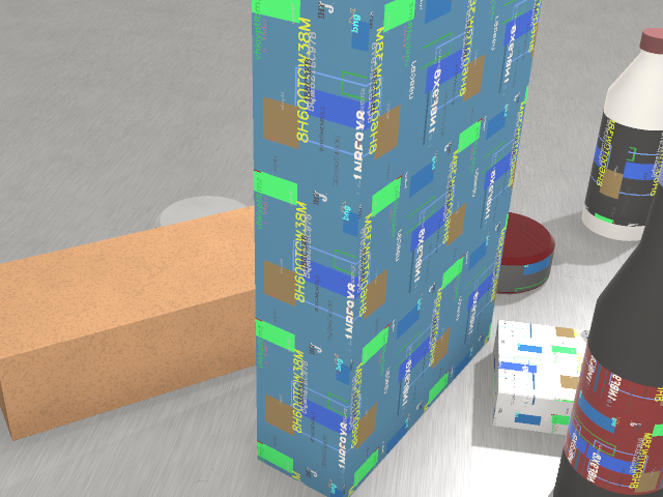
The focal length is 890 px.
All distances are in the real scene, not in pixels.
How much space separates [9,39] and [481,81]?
92.2 centimetres

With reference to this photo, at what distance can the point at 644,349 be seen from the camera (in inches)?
17.43

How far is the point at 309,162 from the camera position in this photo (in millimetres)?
430

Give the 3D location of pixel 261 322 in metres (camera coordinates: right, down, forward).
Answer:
(-0.039, 0.041, 0.499)

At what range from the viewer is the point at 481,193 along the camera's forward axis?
557 millimetres

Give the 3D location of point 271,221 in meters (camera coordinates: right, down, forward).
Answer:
(-0.031, -0.014, 0.461)

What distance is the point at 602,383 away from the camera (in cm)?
46.8

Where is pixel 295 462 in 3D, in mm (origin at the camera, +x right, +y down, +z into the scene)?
(-21, 128, 535)

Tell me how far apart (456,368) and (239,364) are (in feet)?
0.498

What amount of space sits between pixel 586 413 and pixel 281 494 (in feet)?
0.603

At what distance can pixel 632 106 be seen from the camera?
29.47 inches

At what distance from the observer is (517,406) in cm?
58.0

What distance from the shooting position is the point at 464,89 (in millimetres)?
485

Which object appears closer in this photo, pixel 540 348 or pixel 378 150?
pixel 378 150

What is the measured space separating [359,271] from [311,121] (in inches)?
3.15

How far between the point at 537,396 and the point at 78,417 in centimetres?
29.7

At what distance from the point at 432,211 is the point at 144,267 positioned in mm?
224

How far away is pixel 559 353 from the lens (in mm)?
613

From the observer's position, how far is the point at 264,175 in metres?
0.450
